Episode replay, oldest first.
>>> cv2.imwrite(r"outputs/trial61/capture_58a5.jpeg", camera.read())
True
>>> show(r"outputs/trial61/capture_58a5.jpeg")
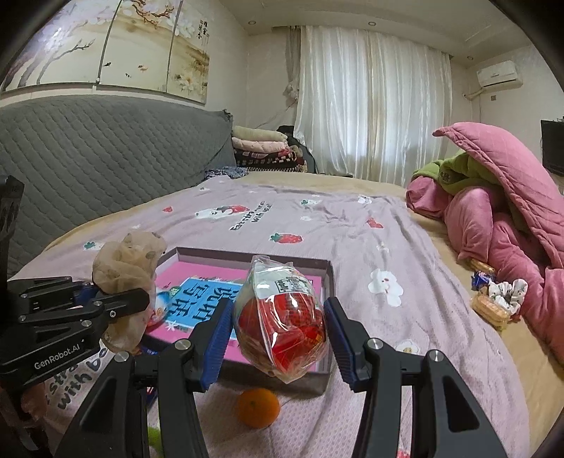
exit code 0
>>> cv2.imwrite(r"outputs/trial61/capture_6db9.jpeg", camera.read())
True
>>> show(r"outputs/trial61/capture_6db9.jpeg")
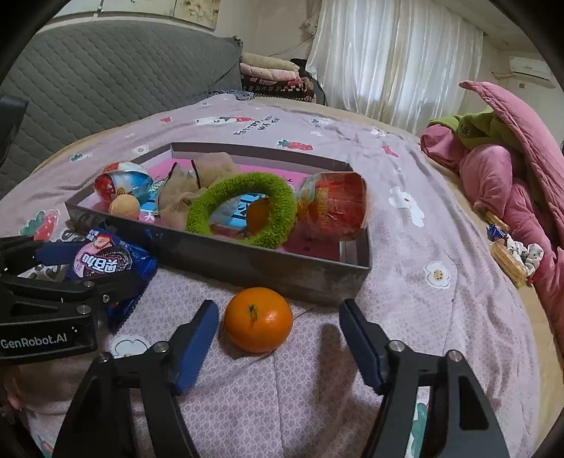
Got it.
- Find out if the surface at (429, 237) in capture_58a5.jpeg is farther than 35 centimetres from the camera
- Yes.
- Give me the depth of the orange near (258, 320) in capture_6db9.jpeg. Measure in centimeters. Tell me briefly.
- Somewhere near 10.1 centimetres.
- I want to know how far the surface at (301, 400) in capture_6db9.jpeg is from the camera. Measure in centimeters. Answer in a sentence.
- It's 9.1 centimetres away.
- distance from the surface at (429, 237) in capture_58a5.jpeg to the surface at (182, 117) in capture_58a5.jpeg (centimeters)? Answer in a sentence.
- It's about 145.5 centimetres.
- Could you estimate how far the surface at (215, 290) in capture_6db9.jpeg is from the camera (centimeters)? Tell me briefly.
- Roughly 13.7 centimetres.
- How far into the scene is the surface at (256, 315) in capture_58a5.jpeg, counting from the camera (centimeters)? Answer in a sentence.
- It's about 9.1 centimetres away.
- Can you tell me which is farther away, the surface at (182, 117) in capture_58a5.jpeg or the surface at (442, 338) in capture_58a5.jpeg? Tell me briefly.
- Probably the surface at (182, 117) in capture_58a5.jpeg.
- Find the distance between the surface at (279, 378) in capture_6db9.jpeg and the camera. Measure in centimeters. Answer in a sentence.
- It's 10.1 centimetres away.
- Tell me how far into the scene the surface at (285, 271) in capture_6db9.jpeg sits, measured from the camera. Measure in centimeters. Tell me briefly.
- Somewhere near 12.7 centimetres.
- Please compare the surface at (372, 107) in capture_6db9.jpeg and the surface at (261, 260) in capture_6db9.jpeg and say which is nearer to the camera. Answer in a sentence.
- That would be the surface at (261, 260) in capture_6db9.jpeg.
